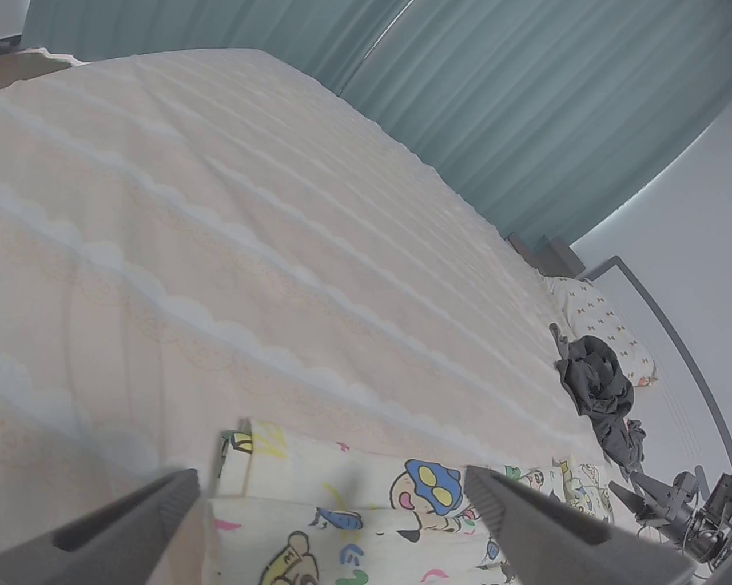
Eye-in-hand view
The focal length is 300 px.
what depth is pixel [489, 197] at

1580 millimetres

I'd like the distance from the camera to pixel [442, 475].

158 millimetres

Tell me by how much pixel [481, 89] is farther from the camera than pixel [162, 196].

1014 millimetres

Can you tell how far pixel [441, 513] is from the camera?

131 millimetres

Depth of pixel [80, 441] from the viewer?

69 millimetres

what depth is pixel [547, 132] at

1314 millimetres

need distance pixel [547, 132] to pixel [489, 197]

462 millimetres

